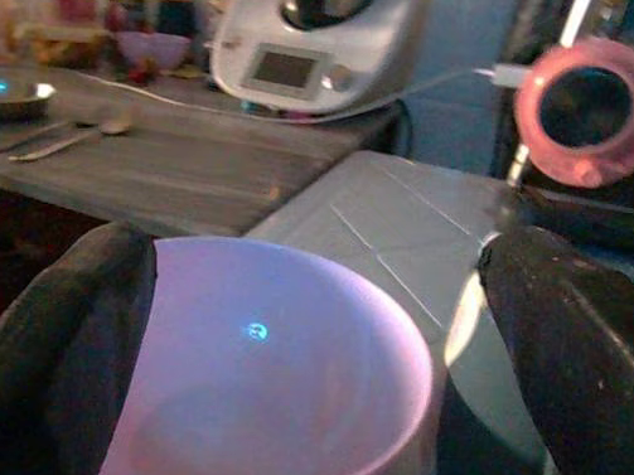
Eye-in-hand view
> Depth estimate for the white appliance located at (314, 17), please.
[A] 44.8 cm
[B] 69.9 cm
B
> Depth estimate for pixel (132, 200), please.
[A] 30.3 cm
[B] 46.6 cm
B
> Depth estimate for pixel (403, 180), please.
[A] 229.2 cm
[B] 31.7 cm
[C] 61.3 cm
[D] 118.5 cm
C
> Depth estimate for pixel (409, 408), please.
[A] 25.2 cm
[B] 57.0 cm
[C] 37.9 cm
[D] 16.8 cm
D
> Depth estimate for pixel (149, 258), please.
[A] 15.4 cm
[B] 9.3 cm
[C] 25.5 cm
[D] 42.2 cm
B
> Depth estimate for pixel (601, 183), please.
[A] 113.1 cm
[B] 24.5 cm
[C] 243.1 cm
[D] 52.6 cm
D
